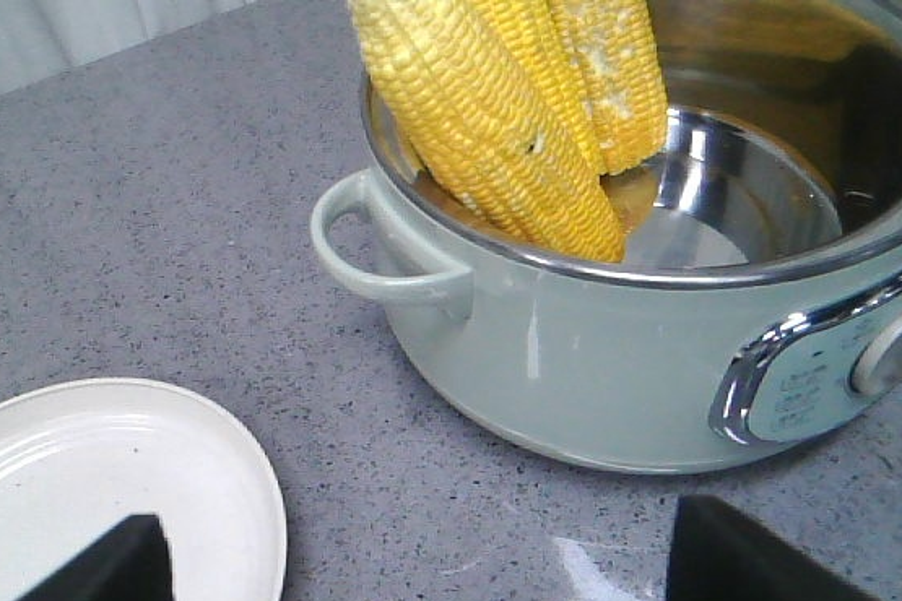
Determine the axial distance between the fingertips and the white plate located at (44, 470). Looking down the gripper's axis, the fingertips are behind the white plate located at (44, 470) by 23.5 cm.
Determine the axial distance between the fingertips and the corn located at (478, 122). Looking down the gripper's axis, the fingertips are behind the corn located at (478, 122) by 18.2 cm.
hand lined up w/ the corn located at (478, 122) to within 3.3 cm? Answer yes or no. No.
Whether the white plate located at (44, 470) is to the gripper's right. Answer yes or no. No.
